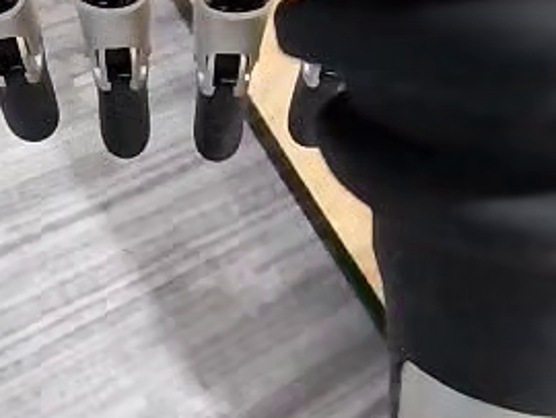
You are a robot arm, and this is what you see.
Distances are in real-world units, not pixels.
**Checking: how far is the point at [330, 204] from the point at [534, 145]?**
60.6 cm

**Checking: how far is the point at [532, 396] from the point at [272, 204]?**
66.1 cm

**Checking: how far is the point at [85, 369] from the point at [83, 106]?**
30.3 cm

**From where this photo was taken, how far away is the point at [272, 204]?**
73.3 cm

